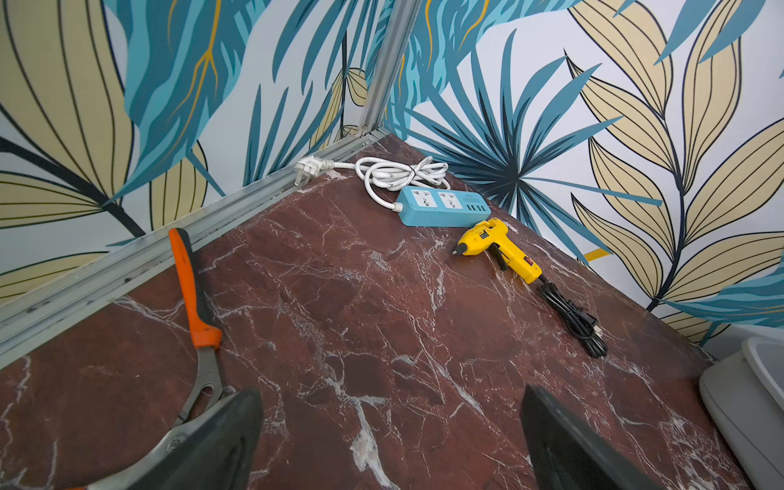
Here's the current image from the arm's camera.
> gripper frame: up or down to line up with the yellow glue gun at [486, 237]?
Down
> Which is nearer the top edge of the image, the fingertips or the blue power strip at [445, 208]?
The blue power strip at [445, 208]
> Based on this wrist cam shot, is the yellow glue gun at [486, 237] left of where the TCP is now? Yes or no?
No
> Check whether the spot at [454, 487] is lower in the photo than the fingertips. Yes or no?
Yes
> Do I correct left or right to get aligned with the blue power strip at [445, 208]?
Right
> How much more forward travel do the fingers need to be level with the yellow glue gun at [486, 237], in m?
~0.306 m
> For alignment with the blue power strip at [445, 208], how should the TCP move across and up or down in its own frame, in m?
Right 0.081 m, down 0.054 m
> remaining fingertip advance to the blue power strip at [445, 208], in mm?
~328 mm
